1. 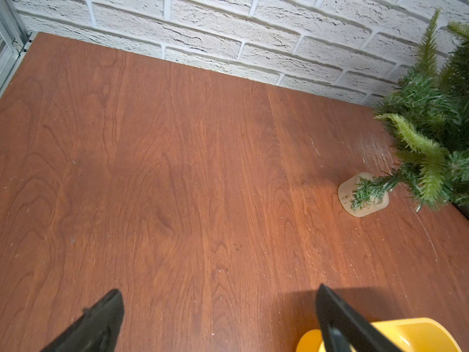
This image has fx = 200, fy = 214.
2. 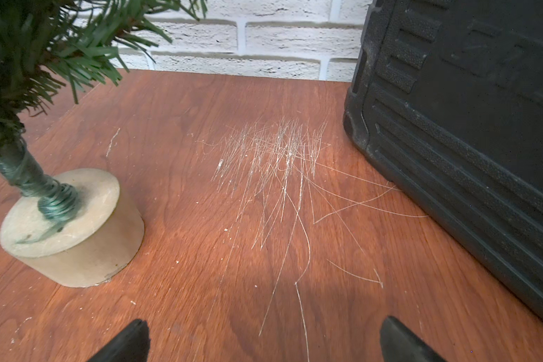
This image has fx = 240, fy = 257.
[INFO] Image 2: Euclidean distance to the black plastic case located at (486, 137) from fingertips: 17 centimetres
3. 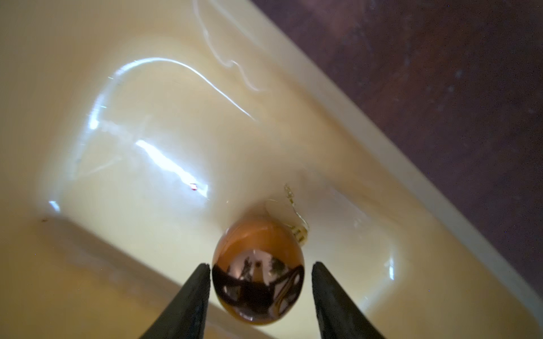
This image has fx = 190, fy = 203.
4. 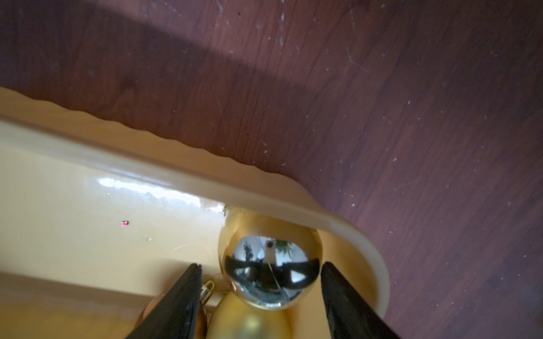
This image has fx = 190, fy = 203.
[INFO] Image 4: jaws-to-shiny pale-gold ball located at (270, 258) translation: right: 0 centimetres, up: 2 centimetres, back: 1 centimetre
